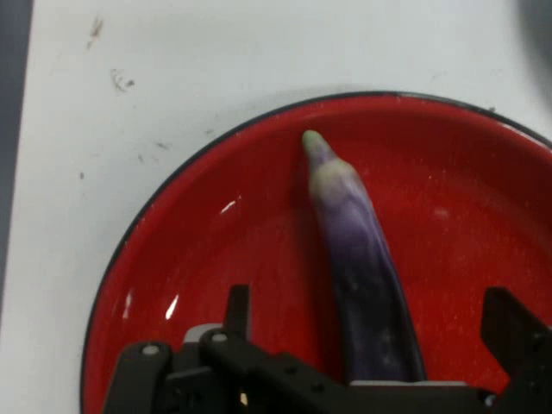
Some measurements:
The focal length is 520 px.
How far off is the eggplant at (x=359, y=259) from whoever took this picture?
The depth is 22.1 centimeters.
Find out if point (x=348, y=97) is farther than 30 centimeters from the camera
no
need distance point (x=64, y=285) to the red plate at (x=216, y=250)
Close to 8.4 centimeters.
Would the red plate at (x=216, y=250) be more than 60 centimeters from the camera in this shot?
no
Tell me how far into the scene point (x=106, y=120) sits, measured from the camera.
It's about 28.6 centimeters away.
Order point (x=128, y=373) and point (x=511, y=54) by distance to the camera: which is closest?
Point (x=128, y=373) is nearer the lens.
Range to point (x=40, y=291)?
That's 27.3 centimeters.
